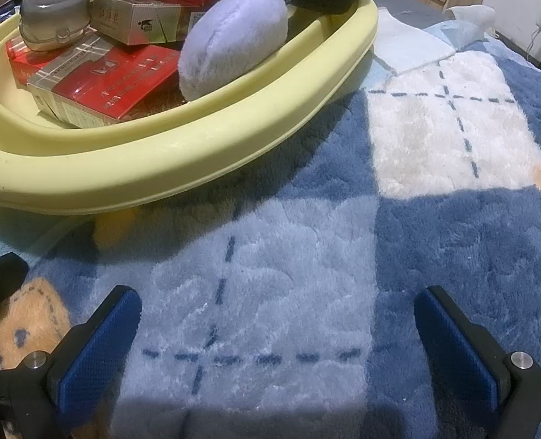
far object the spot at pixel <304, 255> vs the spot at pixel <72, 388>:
the spot at pixel <304, 255>
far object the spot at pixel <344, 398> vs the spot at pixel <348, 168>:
the spot at pixel <348, 168>
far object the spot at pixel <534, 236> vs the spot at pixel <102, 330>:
the spot at pixel <534, 236>
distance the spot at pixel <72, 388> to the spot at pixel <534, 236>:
180 mm
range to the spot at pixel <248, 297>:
111 mm
